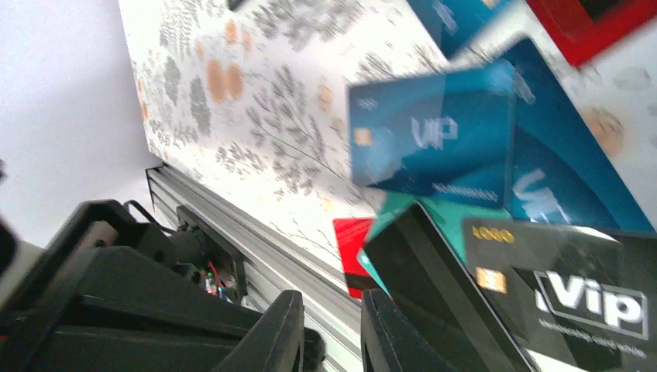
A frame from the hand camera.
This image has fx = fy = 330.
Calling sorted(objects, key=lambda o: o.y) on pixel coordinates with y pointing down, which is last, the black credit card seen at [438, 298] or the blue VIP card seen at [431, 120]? the black credit card
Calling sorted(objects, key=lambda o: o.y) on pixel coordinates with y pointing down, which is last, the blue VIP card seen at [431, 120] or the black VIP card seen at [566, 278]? the black VIP card
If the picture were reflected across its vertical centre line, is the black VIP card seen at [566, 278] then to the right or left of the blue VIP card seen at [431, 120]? left
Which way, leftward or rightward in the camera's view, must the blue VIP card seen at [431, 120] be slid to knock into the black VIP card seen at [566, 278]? rightward
